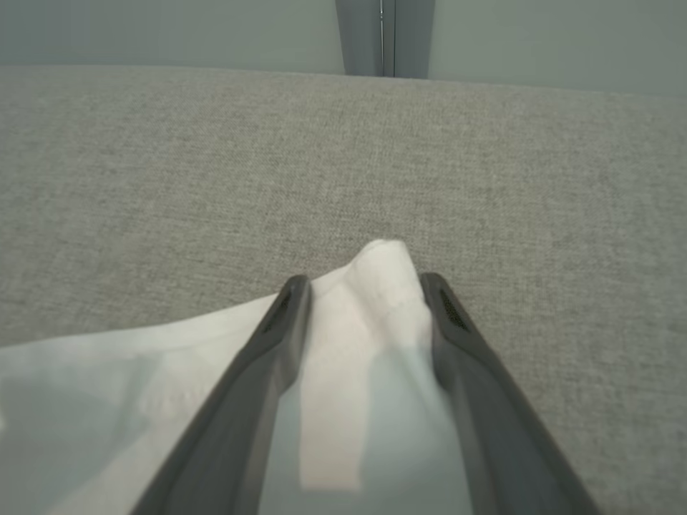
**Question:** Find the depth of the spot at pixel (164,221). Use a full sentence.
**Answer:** The spot at pixel (164,221) lies at roughly 12.5 cm from the camera.

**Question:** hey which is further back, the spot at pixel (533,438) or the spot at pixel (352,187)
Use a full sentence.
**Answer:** For the spot at pixel (533,438) versus the spot at pixel (352,187), the deeper object is the spot at pixel (352,187).

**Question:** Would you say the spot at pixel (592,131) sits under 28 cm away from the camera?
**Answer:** Yes

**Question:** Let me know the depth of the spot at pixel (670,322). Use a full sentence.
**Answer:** The spot at pixel (670,322) has a depth from the camera of 10.0 cm.

